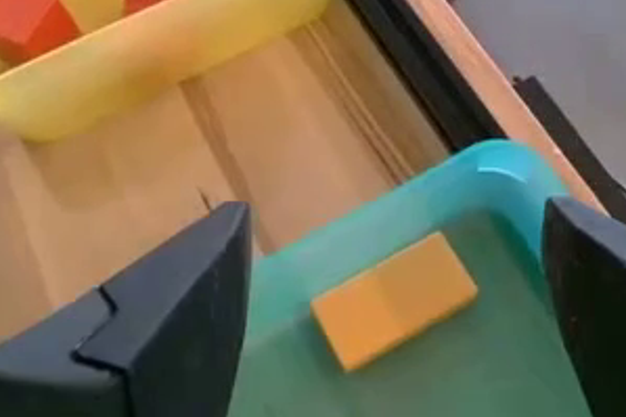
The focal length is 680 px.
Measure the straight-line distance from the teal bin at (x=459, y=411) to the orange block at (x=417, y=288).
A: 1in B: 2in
B
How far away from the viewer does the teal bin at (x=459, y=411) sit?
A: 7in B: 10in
B
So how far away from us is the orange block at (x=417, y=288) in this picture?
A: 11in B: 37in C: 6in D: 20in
A
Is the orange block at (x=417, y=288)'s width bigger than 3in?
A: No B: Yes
A
